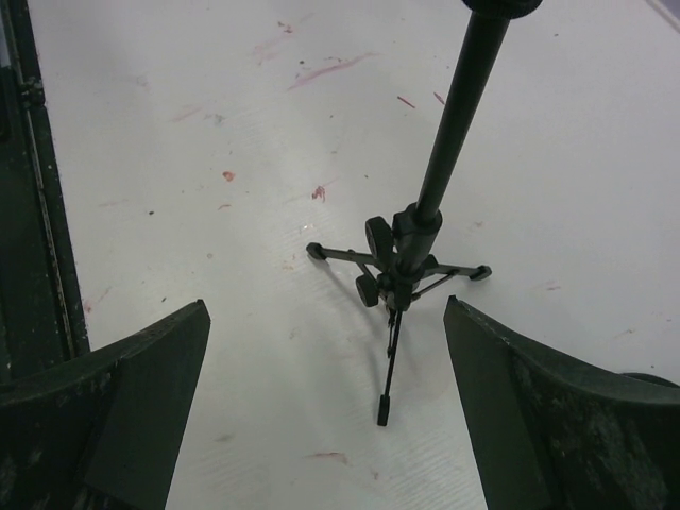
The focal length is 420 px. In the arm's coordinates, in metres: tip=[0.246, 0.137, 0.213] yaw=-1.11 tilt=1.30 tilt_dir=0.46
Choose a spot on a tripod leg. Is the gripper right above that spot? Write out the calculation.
Tripod leg: pixel (384, 411)
Where the gripper would land: (334, 386)
Error right in the picture ≈ 0.038 m
Error up in the picture ≈ -0.020 m
Picture right, in the arm's axes = (cos(yaw), sin(yaw)) = (cos(-1.11), sin(-1.11)) = (0.445, -0.896)
Picture up, in the arm's axes = (-sin(yaw), cos(yaw)) = (0.896, 0.445)
Move = error right × picture right + error up × picture up = 0.038 × (0.445, -0.896) + (-0.020) × (0.896, 0.445) = (-0.001, -0.043) m
New position = tip + move = (0.246, 0.137) + (-0.001, -0.043) = (0.245, 0.094) m
Distance to move = √((-0.001)² + (-0.043)²) = 0.043 m
Lined up (within 0.02 m)? 0.043 ≥ 0.02, so no
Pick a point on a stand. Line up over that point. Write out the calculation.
Stand: pixel (400, 247)
Where the gripper would land: (334, 386)
Error right in the picture ≈ 0.037 m
Error up in the picture ≈ 0.051 m
Picture right, in the arm's axes = (cos(yaw), sin(yaw)) = (cos(-1.11), sin(-1.11)) = (0.445, -0.896)
Picture up, in the arm's axes = (-sin(yaw), cos(yaw)) = (0.896, 0.445)
Move = error right × picture right + error up × picture up = 0.037 × (0.445, -0.896) + 0.051 × (0.896, 0.445) = (0.062, -0.010) m
New position = tip + move = (0.246, 0.137) + (0.062, -0.010) = (0.308, 0.127) m
Distance to move = √(0.062² + (-0.010)²) = 0.063 m
Lined up before the move (within 0.02 m)? 0.063 ≥ 0.02, so no
